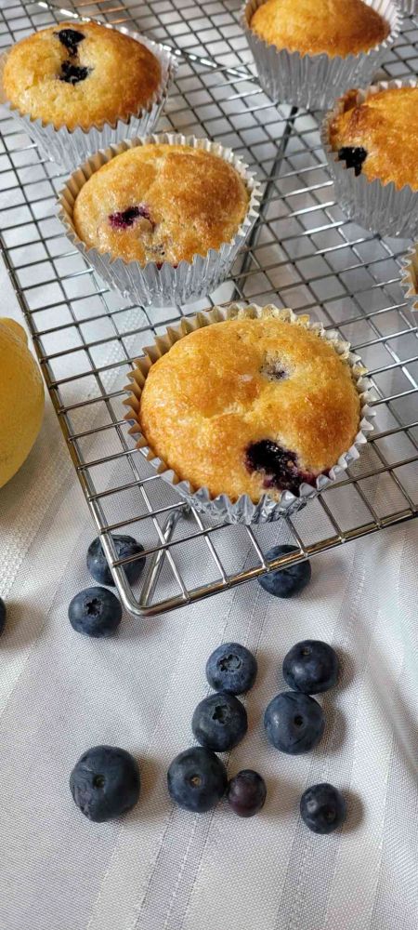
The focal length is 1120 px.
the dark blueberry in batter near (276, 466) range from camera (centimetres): 28.1
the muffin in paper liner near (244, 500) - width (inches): 2.3
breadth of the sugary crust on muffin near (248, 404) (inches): 2.2
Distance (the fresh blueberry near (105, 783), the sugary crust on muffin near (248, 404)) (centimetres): 10.0
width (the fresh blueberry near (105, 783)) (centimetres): 1.7
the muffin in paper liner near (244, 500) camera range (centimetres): 27.4
